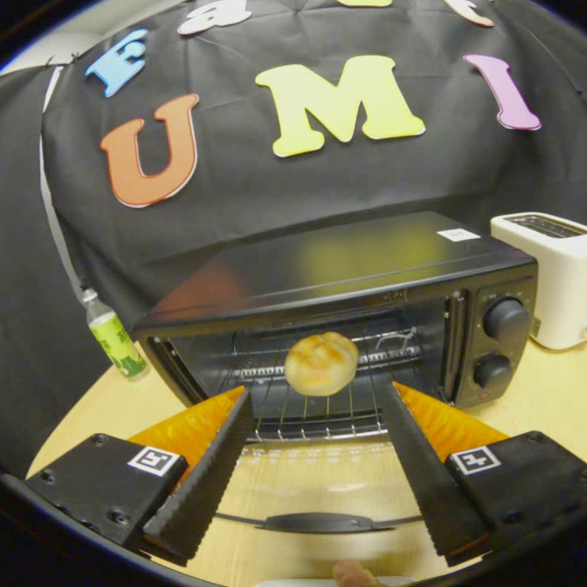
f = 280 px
(1) Looking at this photo, what's the depth of the white label in inches? Return JSON.
Solution: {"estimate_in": 9.0}
(2) Which is farther from the spot the photo was taken from, the small bottle or the round golden bread roll? Return JSON.
Solution: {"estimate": "small bottle"}
(3) Any idea how wide the round golden bread roll is in inches? Return JSON.
Solution: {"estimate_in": 2.5}
(4) Between the white pop-up toaster and the toaster oven, what's closest to the camera? Return JSON.
Solution: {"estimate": "toaster oven"}
